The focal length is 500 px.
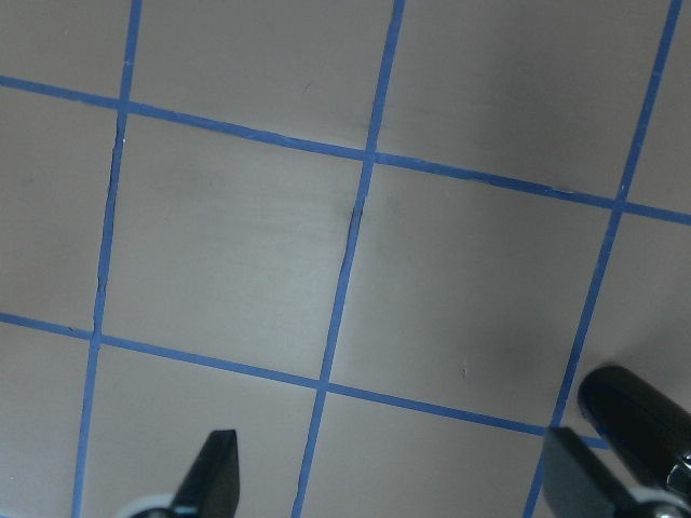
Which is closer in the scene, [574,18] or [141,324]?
[574,18]

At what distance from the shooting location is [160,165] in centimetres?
48.9

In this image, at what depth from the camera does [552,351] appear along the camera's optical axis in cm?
49.9

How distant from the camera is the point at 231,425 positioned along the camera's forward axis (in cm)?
52.9

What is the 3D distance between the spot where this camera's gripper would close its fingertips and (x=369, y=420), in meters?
0.38

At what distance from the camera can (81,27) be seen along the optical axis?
0.47 metres

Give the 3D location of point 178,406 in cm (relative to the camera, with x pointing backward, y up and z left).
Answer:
(-52.9, -15.7, 18.2)

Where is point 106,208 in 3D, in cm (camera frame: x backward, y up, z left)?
(-49.9, 4.9, 24.4)

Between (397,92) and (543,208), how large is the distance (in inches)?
6.97

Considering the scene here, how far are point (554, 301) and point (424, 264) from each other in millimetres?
132

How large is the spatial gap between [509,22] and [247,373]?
0.42m

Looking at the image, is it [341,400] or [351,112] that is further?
[341,400]

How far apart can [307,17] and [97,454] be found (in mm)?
503

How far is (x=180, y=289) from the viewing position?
50.8 centimetres

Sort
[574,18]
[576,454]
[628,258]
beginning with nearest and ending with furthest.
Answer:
[576,454], [574,18], [628,258]

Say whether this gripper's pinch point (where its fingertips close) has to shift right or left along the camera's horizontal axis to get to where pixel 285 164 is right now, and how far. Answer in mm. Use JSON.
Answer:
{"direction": "left", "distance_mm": 74}

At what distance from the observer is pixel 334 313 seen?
0.50 metres

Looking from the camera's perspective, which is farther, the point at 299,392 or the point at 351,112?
the point at 299,392

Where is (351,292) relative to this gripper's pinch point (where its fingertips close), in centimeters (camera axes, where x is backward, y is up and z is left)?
(-33.9, 2.4, 1.1)

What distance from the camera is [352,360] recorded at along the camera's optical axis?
51.1 centimetres

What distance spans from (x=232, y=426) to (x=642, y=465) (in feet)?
1.25

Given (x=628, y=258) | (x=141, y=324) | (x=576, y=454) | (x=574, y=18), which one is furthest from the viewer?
(x=141, y=324)

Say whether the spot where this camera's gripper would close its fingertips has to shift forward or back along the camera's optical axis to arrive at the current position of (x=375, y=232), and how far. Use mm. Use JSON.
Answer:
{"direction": "forward", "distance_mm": 328}

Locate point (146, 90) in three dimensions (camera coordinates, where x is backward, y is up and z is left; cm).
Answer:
(-47.8, 16.1, 19.5)

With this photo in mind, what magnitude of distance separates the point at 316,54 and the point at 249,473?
0.43 metres

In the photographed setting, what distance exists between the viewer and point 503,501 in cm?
52.8

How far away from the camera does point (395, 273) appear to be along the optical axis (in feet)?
1.62
